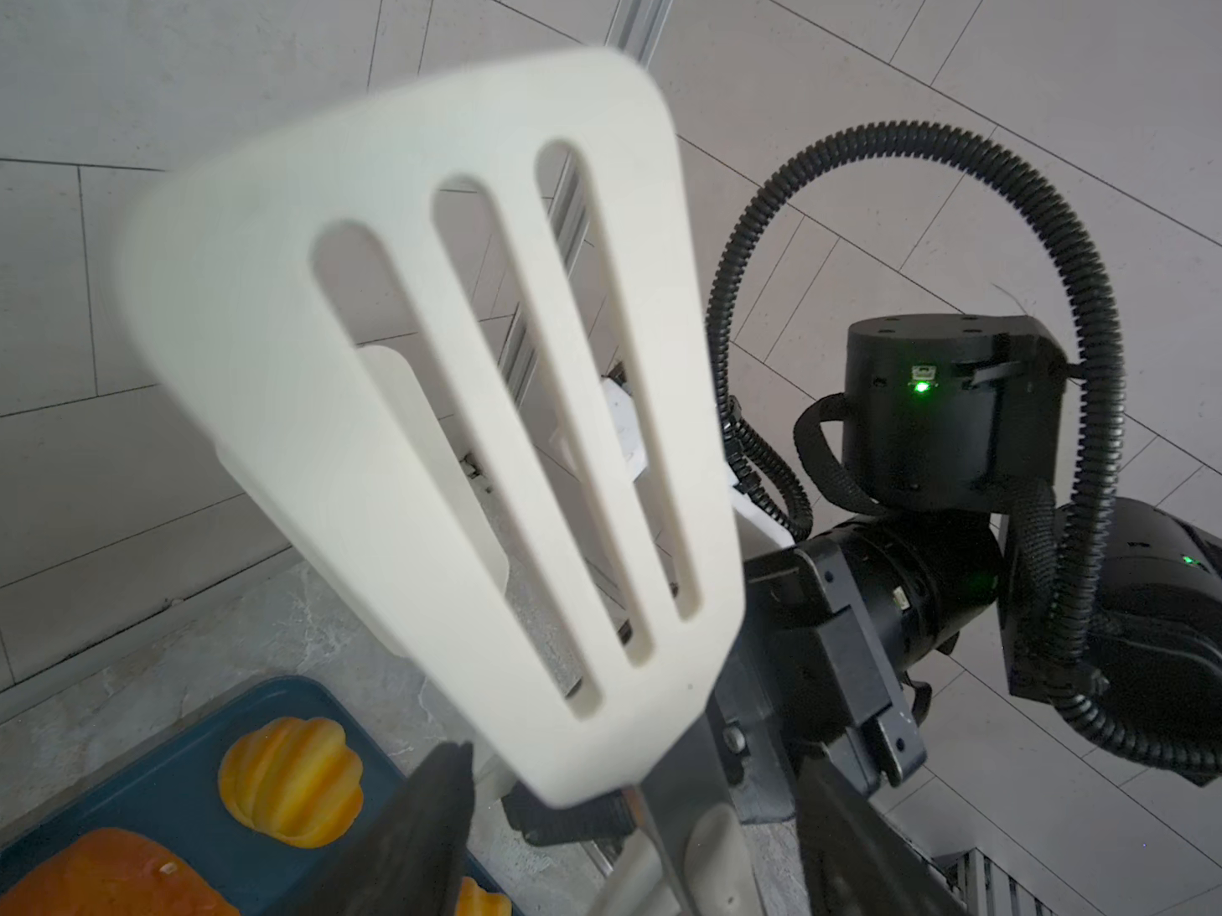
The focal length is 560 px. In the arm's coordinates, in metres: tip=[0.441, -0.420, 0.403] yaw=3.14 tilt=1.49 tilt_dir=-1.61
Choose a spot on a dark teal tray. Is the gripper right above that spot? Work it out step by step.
Dark teal tray: at (161, 797)
Spot straight below the gripper: (630, 770)
Offset right in the image ≈ -0.167 m
Offset up in the image ≈ 0.152 m (measured parallel to the ground, though from here the point appears below the landing spot)
Image right, in the arm's axes = (cos(yaw), sin(yaw)) = (cos(3.14), sin(3.14)) = (-1.000, 0.002)
Image up, in the arm's axes = (-sin(yaw), cos(yaw)) = (-0.002, -1.000)
Move = offset right × image right + offset up × image up = -0.167 × (-1.000, 0.002) + 0.152 × (-0.002, -1.000) = (0.167, -0.152) m
Target = tip + move = (0.441, -0.420) + (0.167, -0.152) = (0.608, -0.572) m
Distance to move = √(0.167² + (-0.152)²) = 0.226 m
Lined up (within 0.02 m)? 0.226 ≥ 0.02, so no
